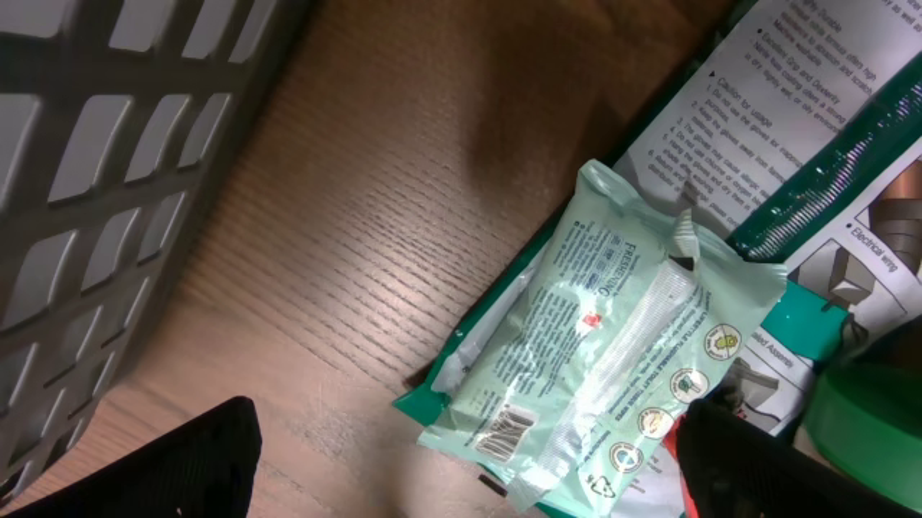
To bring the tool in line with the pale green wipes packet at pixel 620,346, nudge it right.
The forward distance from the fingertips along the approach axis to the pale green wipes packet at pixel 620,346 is 6.4 cm.
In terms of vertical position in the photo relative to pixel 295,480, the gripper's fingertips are further up.
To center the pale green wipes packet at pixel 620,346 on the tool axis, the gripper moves 5.6 cm right and 2.8 cm down.
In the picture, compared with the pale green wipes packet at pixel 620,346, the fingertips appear lower.
